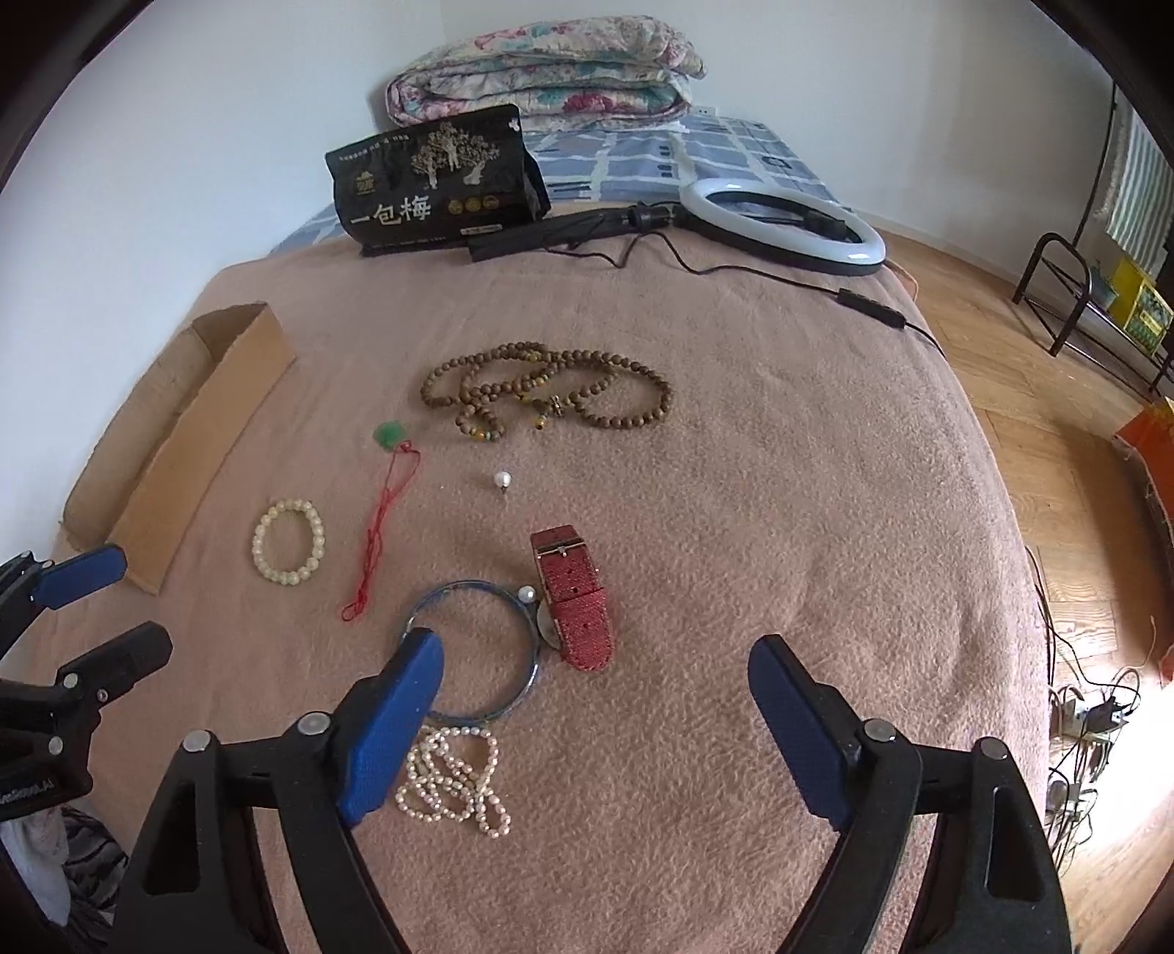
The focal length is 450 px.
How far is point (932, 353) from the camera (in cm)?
30.4
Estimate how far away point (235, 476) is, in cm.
26.4
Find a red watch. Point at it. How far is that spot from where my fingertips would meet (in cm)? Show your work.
Where the fingertips would meet: pixel (594, 634), depth: about 12.9 cm
Red watch: pixel (577, 597), depth: about 15.7 cm
Ahead = object depth - fingertip depth = 15.7 - 12.9 = 2.8 cm
Right of the fingertips: about -0.6 cm
Down from the fingertips: about -0.6 cm
Straight-line distance = sqrt(ahead^2 + right^2 + down^2) = sqrt(2.8^2 + (-0.6)^2 + (-0.6)^2) = 2.9 cm
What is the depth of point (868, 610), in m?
0.195
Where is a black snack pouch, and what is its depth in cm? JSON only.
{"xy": [446, 180], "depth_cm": 34.8}
